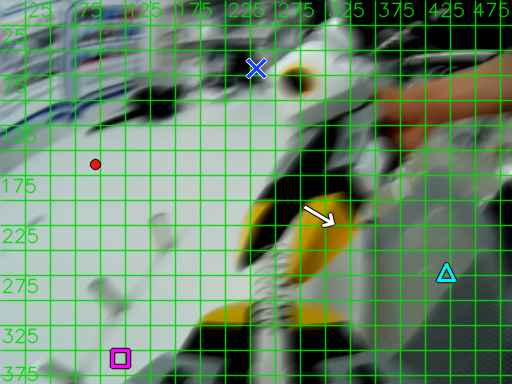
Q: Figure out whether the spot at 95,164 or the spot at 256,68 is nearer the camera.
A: spot at 95,164
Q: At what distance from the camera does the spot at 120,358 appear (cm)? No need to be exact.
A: 15
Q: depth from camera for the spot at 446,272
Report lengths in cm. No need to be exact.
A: 17
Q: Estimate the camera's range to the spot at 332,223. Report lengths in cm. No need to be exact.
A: 11
